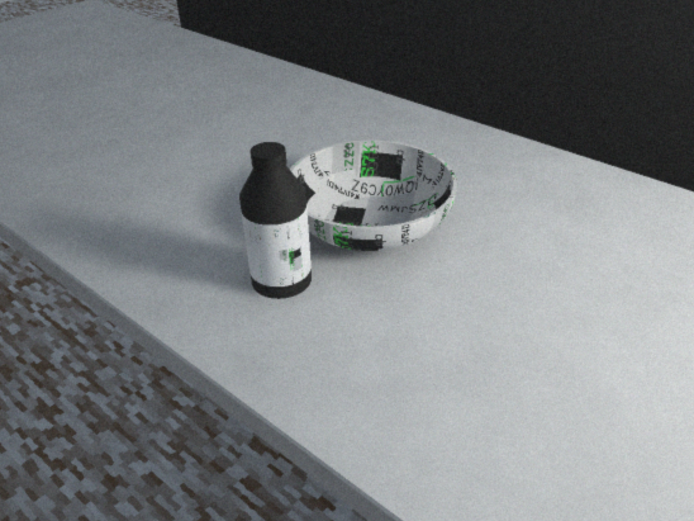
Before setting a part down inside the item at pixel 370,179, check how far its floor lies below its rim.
2.1 inches
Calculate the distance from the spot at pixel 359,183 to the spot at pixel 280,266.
8.0 inches
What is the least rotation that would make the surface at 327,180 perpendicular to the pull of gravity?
49°
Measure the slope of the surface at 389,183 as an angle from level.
39°
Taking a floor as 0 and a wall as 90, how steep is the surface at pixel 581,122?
90°
